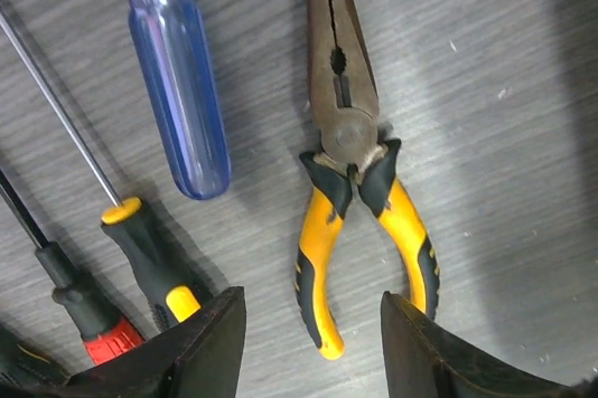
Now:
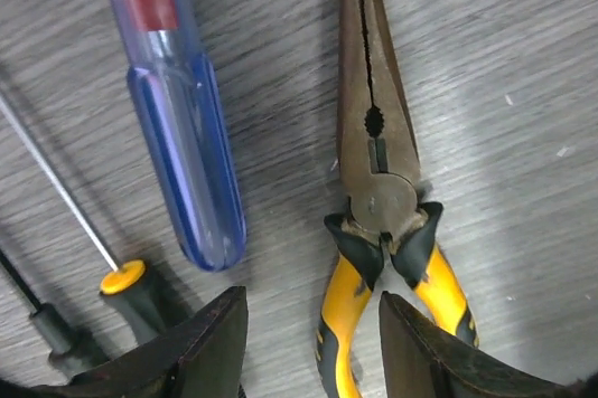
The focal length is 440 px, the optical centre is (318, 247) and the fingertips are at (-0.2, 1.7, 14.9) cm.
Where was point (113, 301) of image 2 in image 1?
[112, 230]
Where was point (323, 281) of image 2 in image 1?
[301, 218]
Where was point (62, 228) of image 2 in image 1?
[66, 168]
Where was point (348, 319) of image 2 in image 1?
[323, 246]
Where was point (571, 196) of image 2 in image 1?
[512, 135]
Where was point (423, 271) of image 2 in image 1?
[386, 199]
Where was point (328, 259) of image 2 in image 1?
[304, 197]
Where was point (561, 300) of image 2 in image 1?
[511, 235]
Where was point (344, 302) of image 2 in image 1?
[318, 230]
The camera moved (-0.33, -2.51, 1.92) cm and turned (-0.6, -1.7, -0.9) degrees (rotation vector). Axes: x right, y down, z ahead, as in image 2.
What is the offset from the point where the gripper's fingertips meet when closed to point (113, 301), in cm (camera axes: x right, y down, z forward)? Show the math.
Match in image 1: (112, 230)
Lens distortion: small
With the camera's turn undone = (112, 230) rotated by (0.6, 1.7, 0.9) degrees = (128, 223)
Shift in y = 223 - 301 = -78 px
Pixels from centre = 223 - 247 = -24 px
Depth = (focal length * move down - pixels from centre * move ahead) / shift = (440 * (-2.51) - (-24) * 1.92) / (-78) = (-1104.4 - (-46.08)) / (-78) = -1058.32 / (-78) = 13.6 cm
Right of the camera = (x - centre x) * depth / focal length = (113 - 318) * 13.6 / 440 = -6.3 cm
Down from the camera = (y - centre y) * depth / focal length = (301 - 247) * 13.6 / 440 = 1.7 cm
Offset = (right, down, depth) - fingertips = (-6.3, 1.7, 13.6) - (-0.2, 1.7, 14.9) = (-6.1, 0.0, -1.3) cm
Between the fingers? no
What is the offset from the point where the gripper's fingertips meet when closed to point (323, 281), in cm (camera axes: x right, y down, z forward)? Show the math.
Match in image 1: (301, 218)
Lens distortion: small
With the camera's turn undone = (301, 218) rotated by (0.6, 1.7, 0.9) degrees = (315, 213)
Shift in y = 213 - 281 = -68 px
Pixels from centre = 213 - 247 = -34 px
Depth = (focal length * move down - pixels from centre * move ahead) / shift = (440 * (-2.51) - (-34) * 1.92) / (-68) = (-1104.4 - (-65.28)) / (-68) = -1039.12 / (-68) = 15.3 cm
Right of the camera = (x - centre x) * depth / focal length = (323 - 318) * 15.3 / 440 = 0.2 cm
Down from the camera = (y - centre y) * depth / focal length = (281 - 247) * 15.3 / 440 = 1.2 cm
Offset = (right, down, depth) - fingertips = (0.2, 1.2, 15.3) - (-0.2, 1.7, 14.9) = (0.4, -0.5, 0.4) cm
Between the fingers? maybe
